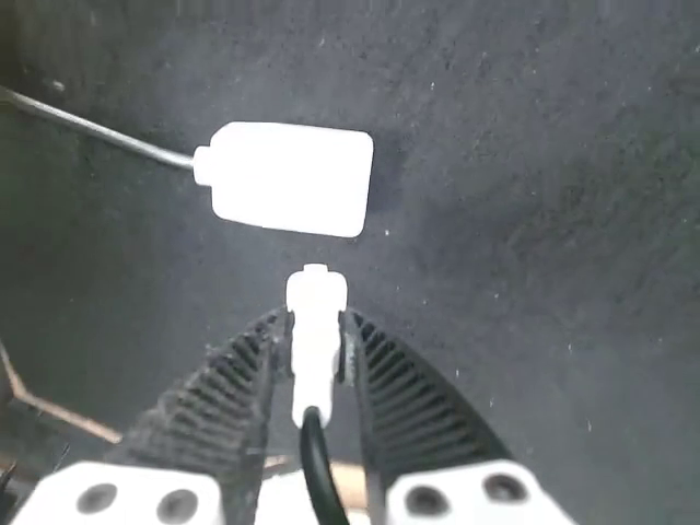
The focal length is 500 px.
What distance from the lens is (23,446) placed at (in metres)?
0.236

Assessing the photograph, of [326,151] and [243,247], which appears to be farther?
[243,247]

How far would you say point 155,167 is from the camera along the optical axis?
16.8cm

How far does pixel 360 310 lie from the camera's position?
0.190 m

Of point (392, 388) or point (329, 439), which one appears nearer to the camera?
point (392, 388)

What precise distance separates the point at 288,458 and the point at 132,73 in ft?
0.555

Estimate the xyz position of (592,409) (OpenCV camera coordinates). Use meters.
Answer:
(0.104, 0.064, 0.208)

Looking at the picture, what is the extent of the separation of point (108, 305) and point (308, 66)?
4.75 inches

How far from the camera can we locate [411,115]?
0.512 ft

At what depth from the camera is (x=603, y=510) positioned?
23.6 centimetres

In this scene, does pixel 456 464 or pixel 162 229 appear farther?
pixel 162 229

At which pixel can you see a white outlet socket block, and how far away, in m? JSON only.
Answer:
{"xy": [287, 178], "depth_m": 0.145}

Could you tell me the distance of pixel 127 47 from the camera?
0.151 m

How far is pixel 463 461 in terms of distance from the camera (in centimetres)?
8.2

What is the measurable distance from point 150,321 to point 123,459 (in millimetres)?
124

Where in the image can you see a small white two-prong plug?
[315, 293]

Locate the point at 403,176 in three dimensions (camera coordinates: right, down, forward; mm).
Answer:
(20, -26, 165)

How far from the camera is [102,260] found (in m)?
0.186

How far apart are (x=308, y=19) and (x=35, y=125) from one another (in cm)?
9.7
